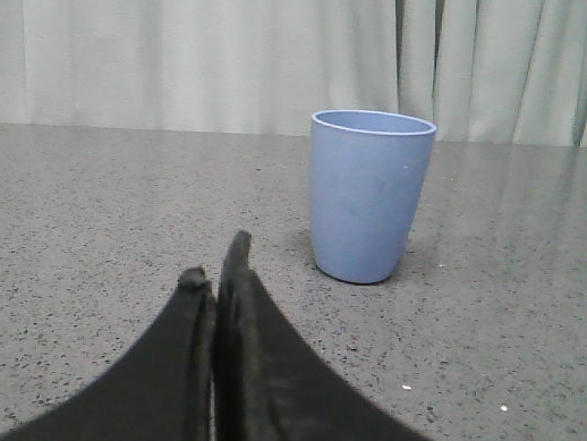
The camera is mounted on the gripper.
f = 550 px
teleop here, will the blue cup at x=368, y=155 fit between the pads at 10 centimetres open? Answer yes or no.
yes
What's the real length of the blue cup at x=368, y=155, longest dimension? Tell me briefly.
Measured along its longest side, the blue cup at x=368, y=155 is about 12.2 centimetres.
From where this photo was taken, how far away is the blue cup at x=368, y=155? Tell me briefly.
The distance between the lens and the blue cup at x=368, y=155 is 33.2 centimetres.
